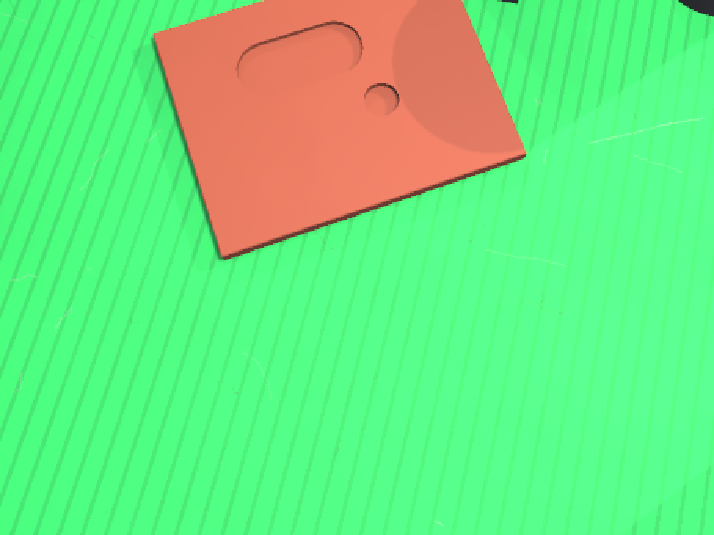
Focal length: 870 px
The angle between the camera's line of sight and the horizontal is 78 deg.
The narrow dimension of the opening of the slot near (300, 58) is 0.03 m.
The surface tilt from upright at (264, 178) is 90 deg.
